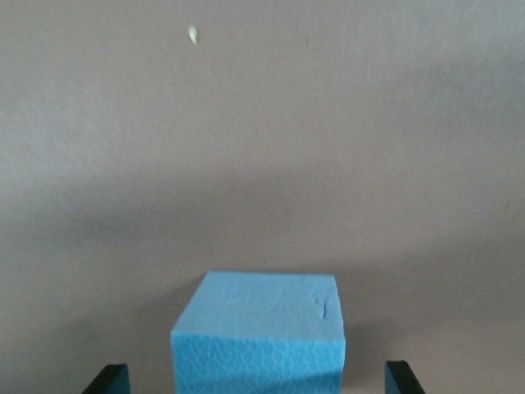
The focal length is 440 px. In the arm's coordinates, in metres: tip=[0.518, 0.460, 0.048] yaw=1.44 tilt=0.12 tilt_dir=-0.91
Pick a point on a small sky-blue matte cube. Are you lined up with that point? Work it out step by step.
Small sky-blue matte cube: at (259, 386)
Going straight down, the gripper lands at: (258, 371)
Error right in the picture ~ 0.003 m
Error up in the picture ~ 0.006 m, after correcting for the viewing angle (in raw pixels, the point is below the landing spot)
Picture right, in the arm's axes = (cos(yaw), sin(yaw)) = (cos(1.44), sin(1.44)) = (0.130, 0.991)
Picture up, in the arm's axes = (-sin(yaw), cos(yaw)) = (-0.991, 0.130)
Move = error right * picture right + error up * picture up = 0.003 * (0.130, 0.991) + 0.006 * (-0.991, 0.130) = (-0.006, 0.004) m
Target = tip + move = (0.518, 0.460) + (-0.006, 0.004) = (0.512, 0.464) m
Distance to move = sqrt((-0.006)**2 + 0.004**2) = 0.007 m
Lined up (within 0.02 m)? 0.007 < 0.02, so yes
